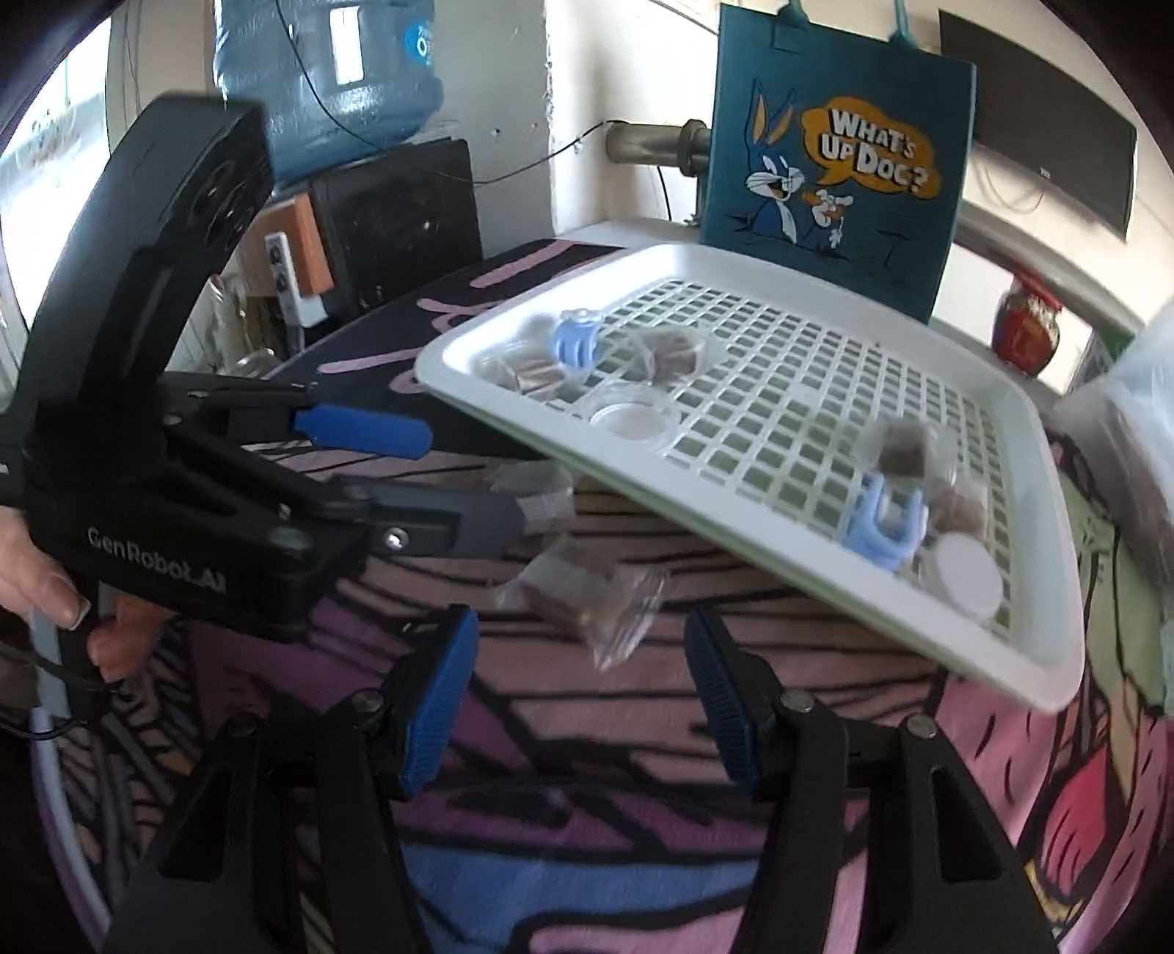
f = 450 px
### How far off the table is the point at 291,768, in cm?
5.7 cm

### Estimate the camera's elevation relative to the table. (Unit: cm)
13.3 cm

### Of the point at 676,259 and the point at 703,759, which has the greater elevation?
the point at 676,259

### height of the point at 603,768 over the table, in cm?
0.0 cm

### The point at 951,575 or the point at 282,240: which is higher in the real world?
the point at 282,240

